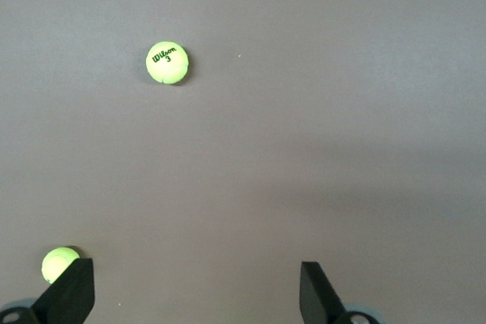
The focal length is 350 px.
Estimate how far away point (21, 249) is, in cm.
67.7
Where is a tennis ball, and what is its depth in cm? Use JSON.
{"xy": [167, 60], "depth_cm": 56.1}
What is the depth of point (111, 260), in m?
0.678
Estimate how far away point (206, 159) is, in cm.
64.3
